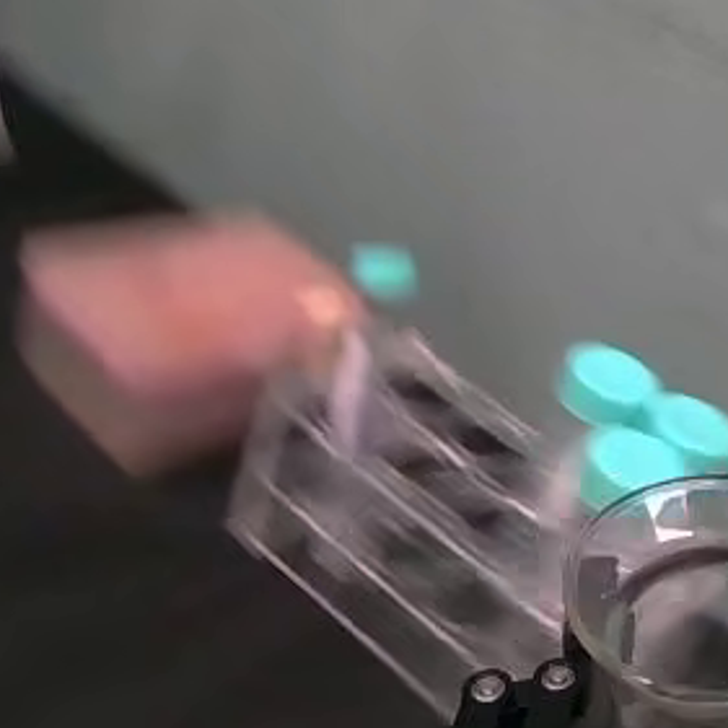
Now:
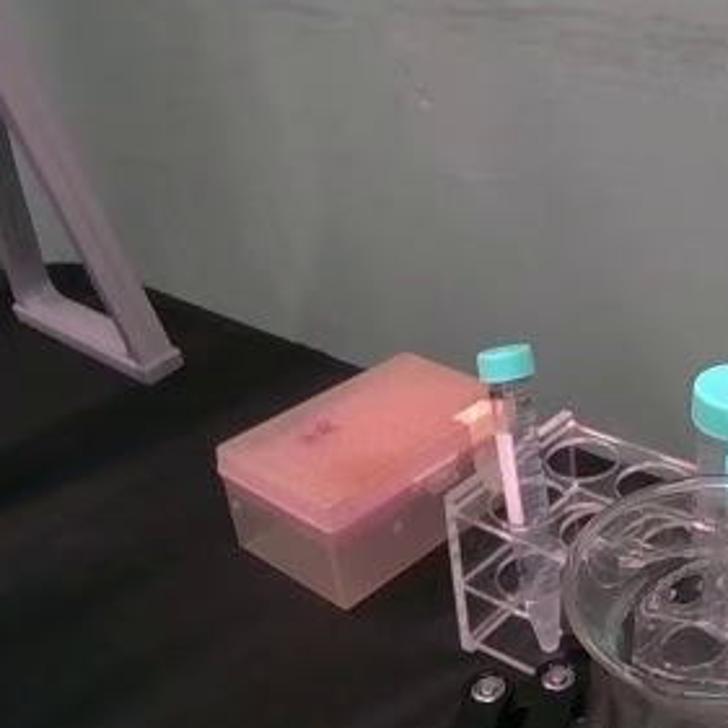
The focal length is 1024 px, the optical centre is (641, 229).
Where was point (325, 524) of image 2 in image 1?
[131, 375]
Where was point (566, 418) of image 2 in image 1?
[419, 343]
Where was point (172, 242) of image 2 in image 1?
[20, 5]
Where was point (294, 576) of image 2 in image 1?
[72, 411]
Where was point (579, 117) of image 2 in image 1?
[503, 40]
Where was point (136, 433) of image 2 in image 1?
out of view
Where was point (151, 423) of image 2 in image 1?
out of view
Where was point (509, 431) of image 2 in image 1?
[362, 340]
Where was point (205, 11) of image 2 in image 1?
out of view
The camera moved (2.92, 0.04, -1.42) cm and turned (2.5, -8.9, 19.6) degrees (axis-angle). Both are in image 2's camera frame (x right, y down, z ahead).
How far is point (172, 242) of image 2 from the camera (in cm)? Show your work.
Same point in image 1: (20, 5)
Lens distortion: too large to triangulate
Estimated depth: about 129.3 cm
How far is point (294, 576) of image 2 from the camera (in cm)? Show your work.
Same point in image 1: (72, 411)
Lens distortion: small
Without the rotation = (72, 411) rotated by (-2.5, 8.9, -19.6) degrees = (351, 589)
Parallax in x = 351 - 294 = 57 px
Pixels from centre = 351 - 641 = -290 px
Depth = (focal length * move right - pixels from centre * move ahead) / parallax = (1024 * 2.92 - (-290) * (-1.42)) / 57 = (2990.08 - 411.8) / 57 = 2578.28 / 57 = 45.2 cm
